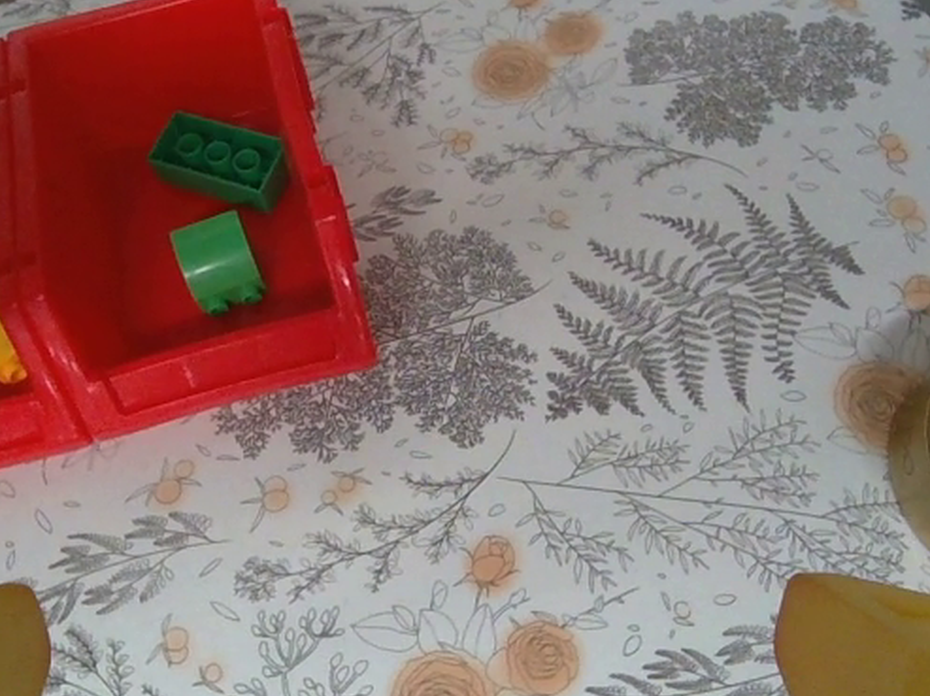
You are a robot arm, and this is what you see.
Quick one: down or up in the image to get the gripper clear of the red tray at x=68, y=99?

down

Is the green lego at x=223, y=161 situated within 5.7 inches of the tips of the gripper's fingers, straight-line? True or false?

false

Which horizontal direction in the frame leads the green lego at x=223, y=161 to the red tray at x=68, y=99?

left

